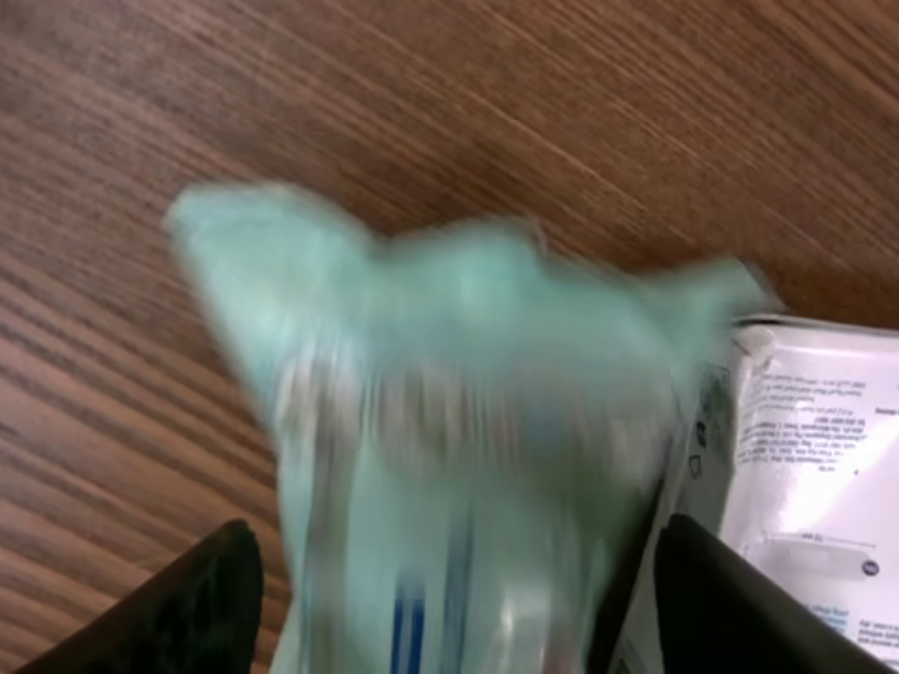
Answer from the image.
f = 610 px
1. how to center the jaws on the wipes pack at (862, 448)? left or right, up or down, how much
right by 7.9 cm and up by 0.2 cm
